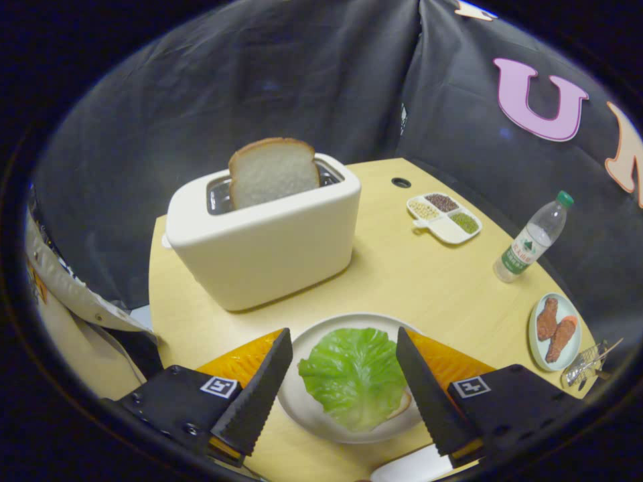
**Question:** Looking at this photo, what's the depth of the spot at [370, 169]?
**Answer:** 59.0 centimetres

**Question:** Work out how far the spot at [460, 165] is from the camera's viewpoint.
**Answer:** 53.0 centimetres

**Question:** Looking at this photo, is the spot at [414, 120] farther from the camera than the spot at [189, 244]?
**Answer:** yes

